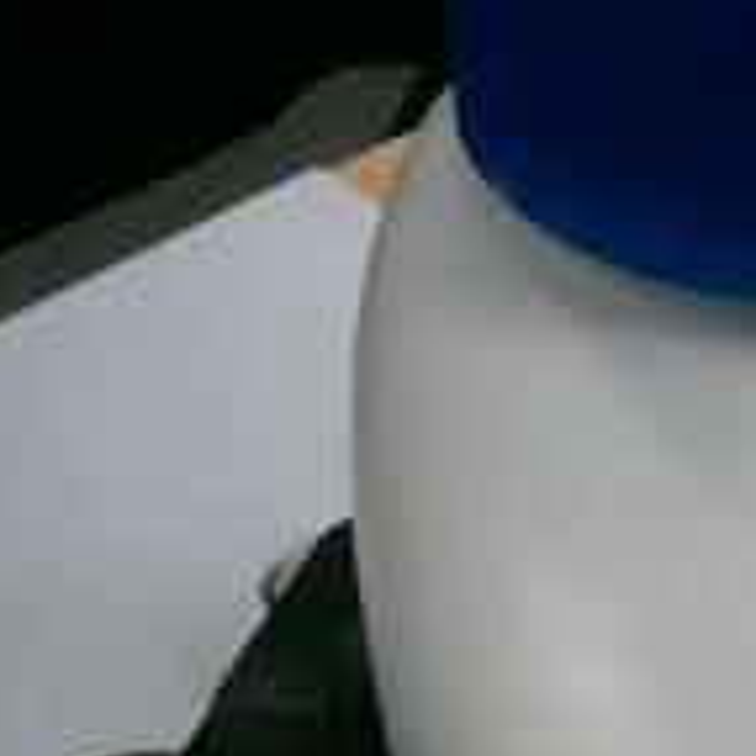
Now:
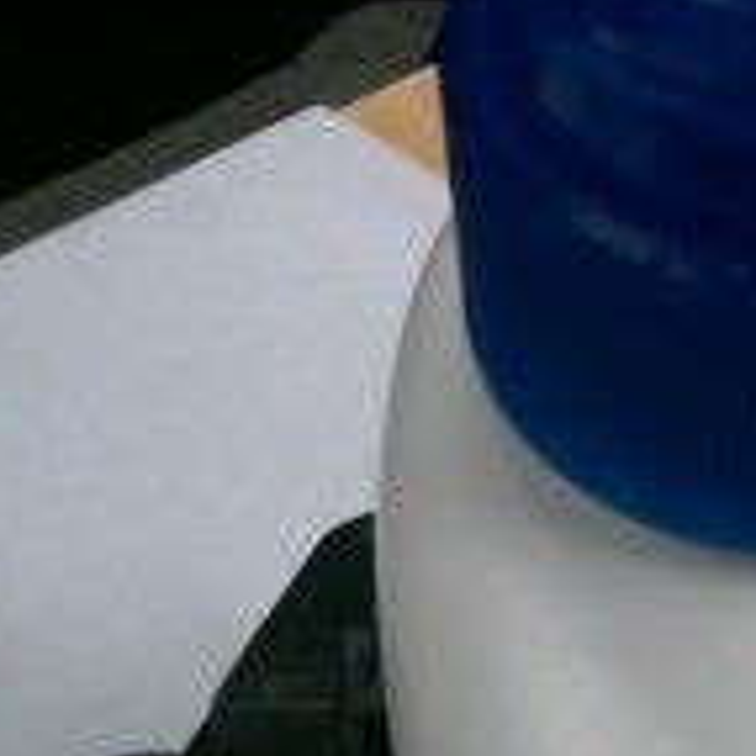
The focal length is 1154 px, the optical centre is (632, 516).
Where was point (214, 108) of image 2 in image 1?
[201, 164]
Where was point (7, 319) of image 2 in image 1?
[82, 333]
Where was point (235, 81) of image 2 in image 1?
[221, 140]
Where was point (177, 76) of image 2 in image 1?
[168, 135]
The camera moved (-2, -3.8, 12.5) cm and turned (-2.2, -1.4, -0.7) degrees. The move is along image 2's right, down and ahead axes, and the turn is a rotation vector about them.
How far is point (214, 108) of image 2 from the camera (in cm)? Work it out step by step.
Match in image 1: (201, 164)
Lens distortion: small
With the camera's turn undone = (201, 164) rotated by (2.2, 1.4, 0.7) degrees = (232, 113)
Disparity in x = 232 - 214 = 18 px
Pixels from centre = 232 - 632 = -400 px
Depth = (focal length * move right - pixels from centre * move ahead) / disparity = (1154 * (-2) - (-400) * 12.5) / 18 = (-2308 - (-5000)) / 18 = 2692 / 18 = 149.6 cm
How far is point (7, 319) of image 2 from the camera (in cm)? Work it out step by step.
Match in image 1: (82, 333)
Lens distortion: small
With the camera's turn undone = (82, 333) rotated by (2.2, 1.4, 0.7) degrees = (115, 283)
Disparity in x = 115 - 7 = 108 px
Pixels from centre = 115 - 632 = -517 px
Depth = (focal length * move right - pixels from centre * move ahead) / disparity = (1154 * (-2) - (-517) * 12.5) / 108 = (-2308 - (-6462.5)) / 108 = 4154.5 / 108 = 38.5 cm
